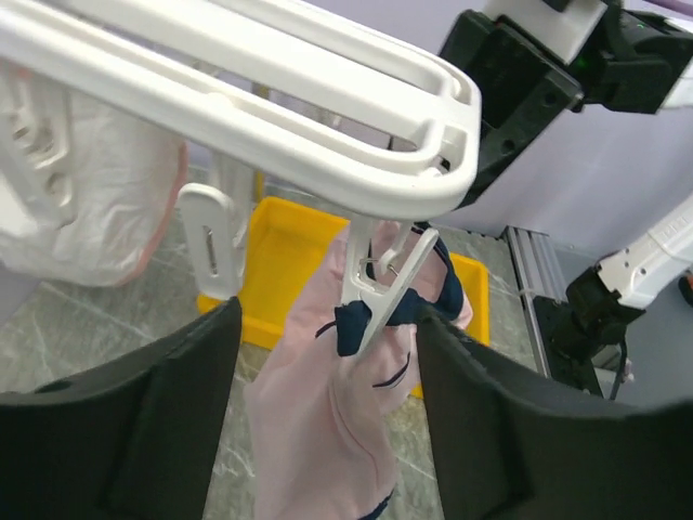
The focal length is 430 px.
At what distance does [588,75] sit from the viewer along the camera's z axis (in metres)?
0.255

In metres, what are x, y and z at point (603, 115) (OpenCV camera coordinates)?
(0.432, -0.246, 0.700)

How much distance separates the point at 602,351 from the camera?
0.626m

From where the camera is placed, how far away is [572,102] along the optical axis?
0.228m

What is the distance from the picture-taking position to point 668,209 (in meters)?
0.806

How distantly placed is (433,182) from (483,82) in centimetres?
11.7

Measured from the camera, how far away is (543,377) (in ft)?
0.282

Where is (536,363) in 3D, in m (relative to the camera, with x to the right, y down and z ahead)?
(0.289, 0.152, 0.636)

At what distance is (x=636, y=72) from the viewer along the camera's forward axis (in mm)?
255

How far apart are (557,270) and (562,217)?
0.391ft

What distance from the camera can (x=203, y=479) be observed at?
11.1 cm

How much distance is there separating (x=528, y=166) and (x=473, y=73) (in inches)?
23.38

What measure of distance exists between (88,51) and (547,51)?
23.1cm

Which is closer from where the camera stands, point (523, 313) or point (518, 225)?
point (523, 313)

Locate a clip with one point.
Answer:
(379, 299)

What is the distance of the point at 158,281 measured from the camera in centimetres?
59.5

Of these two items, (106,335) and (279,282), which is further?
(279,282)

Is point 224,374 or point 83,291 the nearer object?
point 224,374
